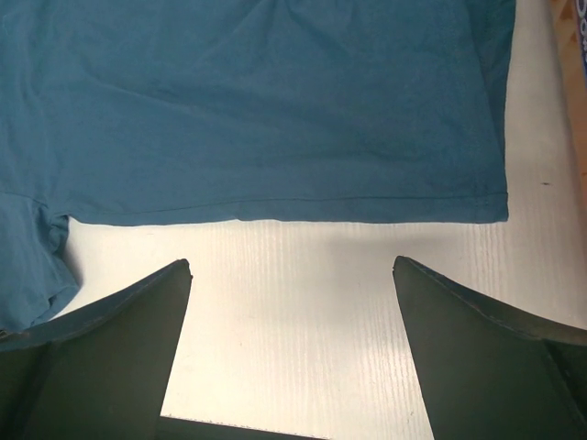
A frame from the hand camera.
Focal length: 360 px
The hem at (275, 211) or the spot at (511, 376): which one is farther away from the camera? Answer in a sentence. For the hem at (275, 211) versus the spot at (511, 376), the deeper object is the hem at (275, 211).
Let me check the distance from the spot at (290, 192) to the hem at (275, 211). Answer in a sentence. Measured point to point, the spot at (290, 192) and the hem at (275, 211) are 20 millimeters apart.
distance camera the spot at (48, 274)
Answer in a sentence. Relative to the camera, the spot at (48, 274) sits at a depth of 392 millimeters.
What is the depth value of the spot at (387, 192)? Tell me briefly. The spot at (387, 192) is at a depth of 263 millimeters.
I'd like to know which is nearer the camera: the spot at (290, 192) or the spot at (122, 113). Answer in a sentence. For the spot at (290, 192) versus the spot at (122, 113), closer to the camera is the spot at (290, 192).
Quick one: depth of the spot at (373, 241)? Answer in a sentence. The z-distance from the camera to the spot at (373, 241) is 267 millimeters.
